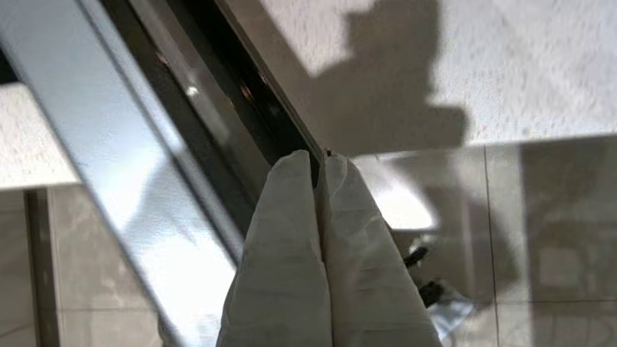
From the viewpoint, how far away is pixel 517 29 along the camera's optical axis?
381mm

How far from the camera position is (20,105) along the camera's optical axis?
17.30 inches

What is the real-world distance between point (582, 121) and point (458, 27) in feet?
0.377

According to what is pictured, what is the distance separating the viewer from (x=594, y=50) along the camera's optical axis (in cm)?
37.4

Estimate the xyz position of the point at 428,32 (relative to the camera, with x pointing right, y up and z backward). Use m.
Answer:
(0.091, 0.109, -0.390)

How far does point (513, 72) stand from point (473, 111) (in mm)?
39

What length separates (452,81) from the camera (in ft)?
1.272

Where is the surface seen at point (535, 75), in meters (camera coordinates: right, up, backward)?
(0.168, 0.072, -0.380)

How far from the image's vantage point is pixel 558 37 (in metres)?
0.377

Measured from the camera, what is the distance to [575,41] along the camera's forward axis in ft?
1.233

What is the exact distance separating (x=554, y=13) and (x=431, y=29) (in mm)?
86

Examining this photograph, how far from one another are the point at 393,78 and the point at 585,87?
0.138 meters

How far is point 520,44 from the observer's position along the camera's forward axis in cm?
38.1

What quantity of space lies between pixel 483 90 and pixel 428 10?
0.074 meters

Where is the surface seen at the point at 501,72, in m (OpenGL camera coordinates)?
(0.144, 0.076, -0.383)

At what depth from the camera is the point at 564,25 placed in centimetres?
37.7

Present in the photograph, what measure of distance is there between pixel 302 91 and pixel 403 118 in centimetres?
8.4

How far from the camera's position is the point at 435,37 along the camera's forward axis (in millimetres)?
389
